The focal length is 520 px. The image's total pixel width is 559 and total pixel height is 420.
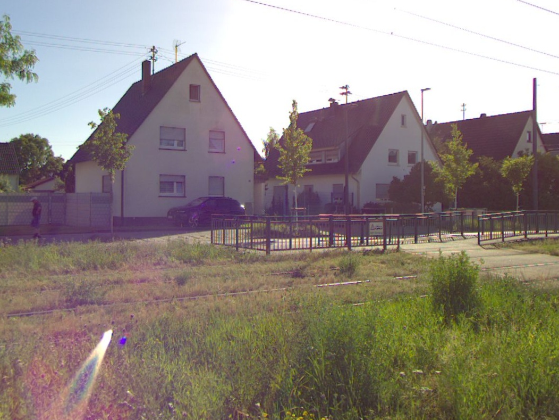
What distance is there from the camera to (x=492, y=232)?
776 inches

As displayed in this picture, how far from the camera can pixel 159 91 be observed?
2963 cm

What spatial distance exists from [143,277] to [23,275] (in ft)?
7.45

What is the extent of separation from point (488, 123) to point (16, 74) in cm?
5156

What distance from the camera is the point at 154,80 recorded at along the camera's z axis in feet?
108

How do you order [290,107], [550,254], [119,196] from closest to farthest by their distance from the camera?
[550,254]
[290,107]
[119,196]

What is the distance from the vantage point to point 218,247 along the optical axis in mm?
14348

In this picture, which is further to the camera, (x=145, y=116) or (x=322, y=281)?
(x=145, y=116)

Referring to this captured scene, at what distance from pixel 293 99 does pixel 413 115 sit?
20.5 metres

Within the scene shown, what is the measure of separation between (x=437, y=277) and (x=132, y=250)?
748 cm

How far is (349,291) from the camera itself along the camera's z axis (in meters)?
7.95

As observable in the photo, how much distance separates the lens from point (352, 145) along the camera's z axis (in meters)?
41.2

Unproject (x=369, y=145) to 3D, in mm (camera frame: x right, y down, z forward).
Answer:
(6646, -4701, 40397)

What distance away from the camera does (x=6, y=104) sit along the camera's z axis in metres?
10.7

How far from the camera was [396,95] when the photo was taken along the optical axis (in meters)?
42.0

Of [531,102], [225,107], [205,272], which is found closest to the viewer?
[205,272]

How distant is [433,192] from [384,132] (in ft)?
20.7

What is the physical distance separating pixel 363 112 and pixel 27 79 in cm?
3446

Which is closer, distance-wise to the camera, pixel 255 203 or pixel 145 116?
pixel 145 116

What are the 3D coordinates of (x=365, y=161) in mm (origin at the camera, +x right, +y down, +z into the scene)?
(6312, -3543, 40139)

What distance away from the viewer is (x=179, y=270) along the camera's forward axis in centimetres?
976

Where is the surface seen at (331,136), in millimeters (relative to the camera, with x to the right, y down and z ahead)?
(4054, -5690, 42662)
